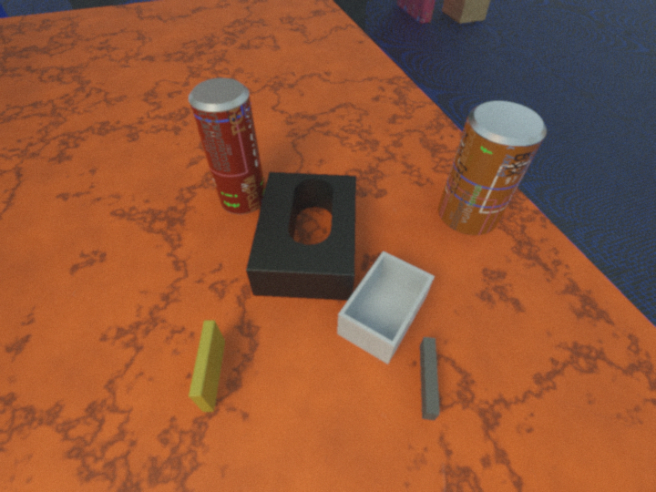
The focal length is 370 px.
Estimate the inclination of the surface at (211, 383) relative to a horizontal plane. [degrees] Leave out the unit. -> 90
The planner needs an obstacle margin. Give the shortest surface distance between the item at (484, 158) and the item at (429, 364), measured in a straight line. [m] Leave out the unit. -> 0.14
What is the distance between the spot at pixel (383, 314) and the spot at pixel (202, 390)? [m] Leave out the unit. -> 0.16
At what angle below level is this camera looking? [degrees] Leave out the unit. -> 51
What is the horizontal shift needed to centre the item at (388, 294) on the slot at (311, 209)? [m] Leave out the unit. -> 0.11
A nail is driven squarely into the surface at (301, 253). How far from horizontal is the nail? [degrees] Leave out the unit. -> 90
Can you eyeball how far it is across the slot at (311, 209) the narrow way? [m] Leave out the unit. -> 0.04
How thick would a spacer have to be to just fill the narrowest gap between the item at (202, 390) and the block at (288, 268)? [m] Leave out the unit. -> 0.05
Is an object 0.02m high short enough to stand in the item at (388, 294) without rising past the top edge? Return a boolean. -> true
